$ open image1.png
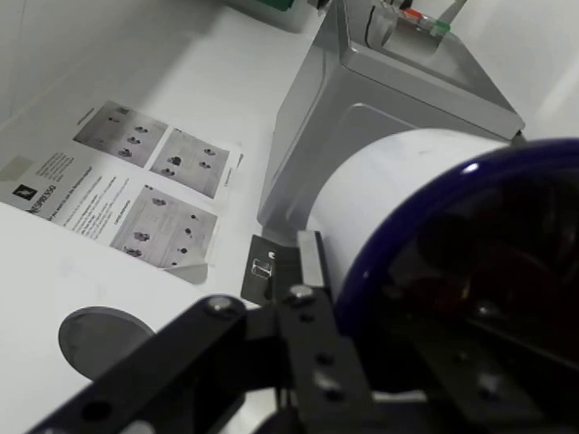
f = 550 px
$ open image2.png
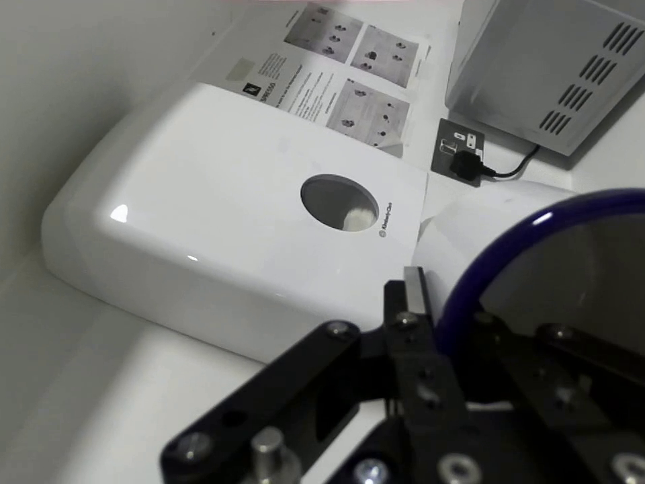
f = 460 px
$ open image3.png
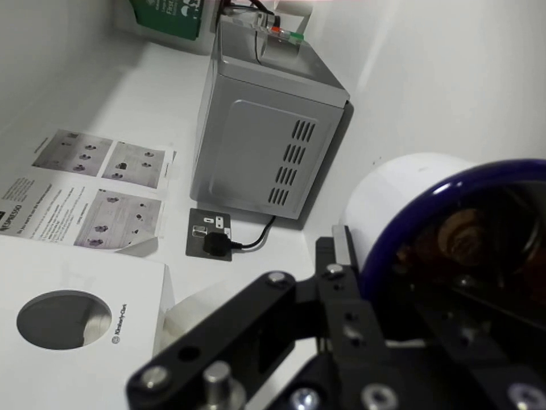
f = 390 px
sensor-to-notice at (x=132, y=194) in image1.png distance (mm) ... 775
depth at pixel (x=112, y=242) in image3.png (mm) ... 667
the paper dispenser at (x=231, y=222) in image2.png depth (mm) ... 425
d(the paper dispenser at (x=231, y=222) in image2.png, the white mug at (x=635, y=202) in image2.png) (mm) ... 349
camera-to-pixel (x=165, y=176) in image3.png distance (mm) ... 880
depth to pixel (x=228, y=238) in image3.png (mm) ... 741
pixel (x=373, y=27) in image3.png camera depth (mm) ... 705
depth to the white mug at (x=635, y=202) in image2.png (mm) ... 117
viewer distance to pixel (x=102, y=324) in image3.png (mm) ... 402
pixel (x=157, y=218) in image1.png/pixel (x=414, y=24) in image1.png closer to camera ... pixel (x=157, y=218) in image1.png
